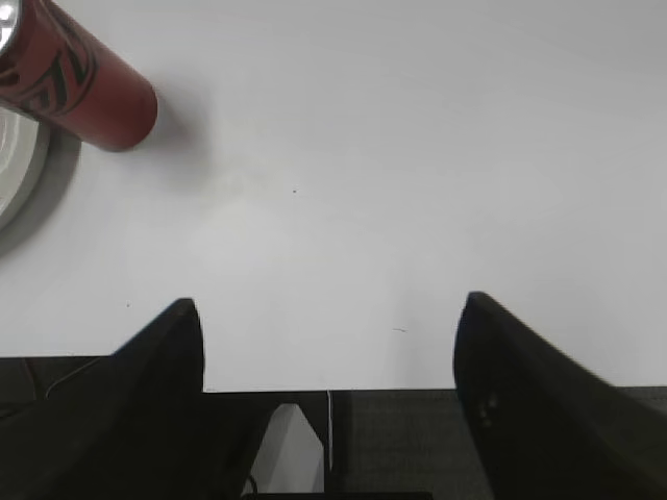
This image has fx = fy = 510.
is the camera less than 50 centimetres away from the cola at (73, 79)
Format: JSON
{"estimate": true}
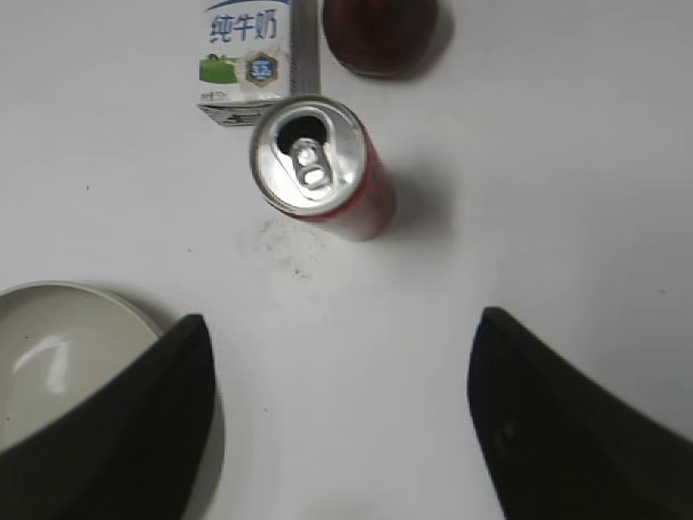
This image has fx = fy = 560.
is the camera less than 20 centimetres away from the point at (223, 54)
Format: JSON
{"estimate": false}
